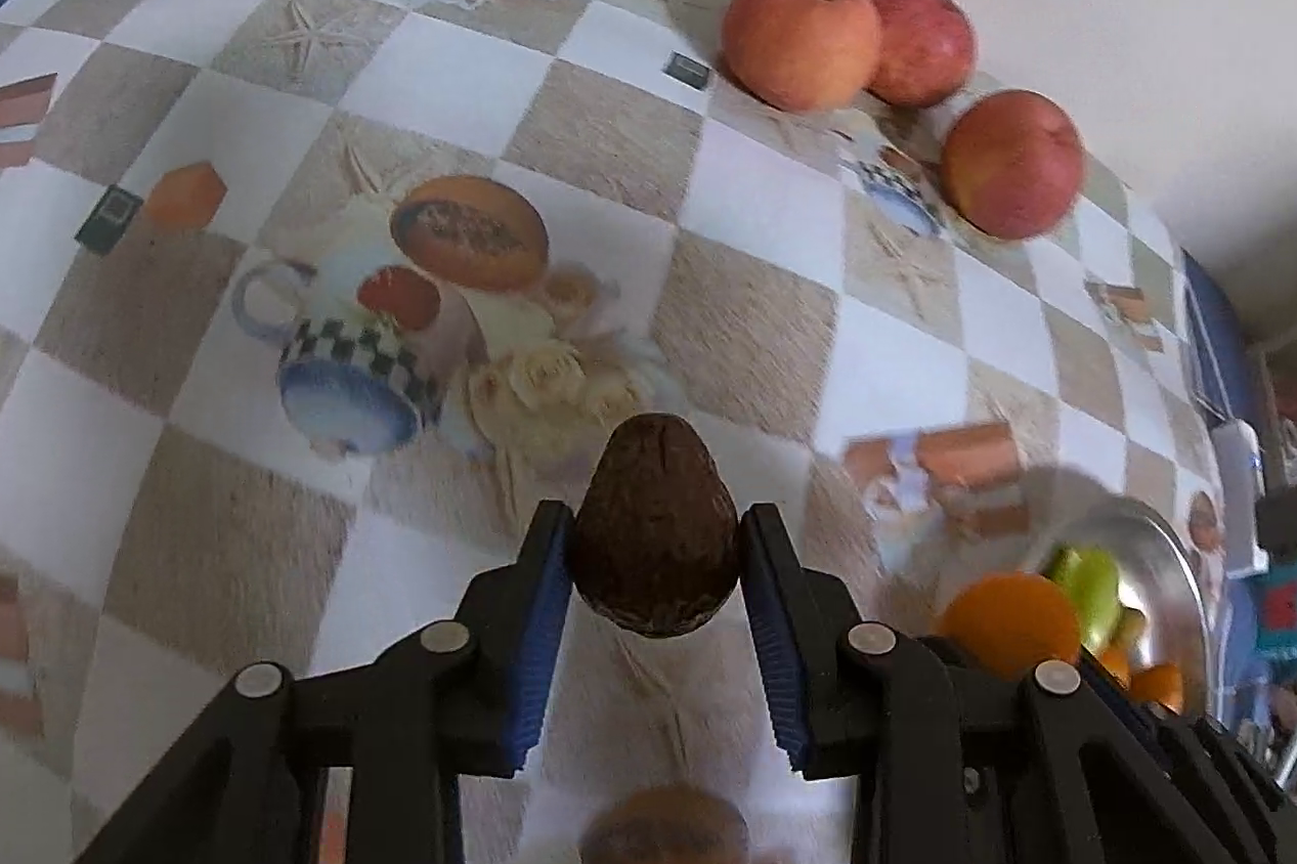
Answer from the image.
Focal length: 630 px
Quick one: is the dark brown fruit at column 652, row 530 under 0.54 inches wide? Write 1 for yes and 0 for no. -> 0
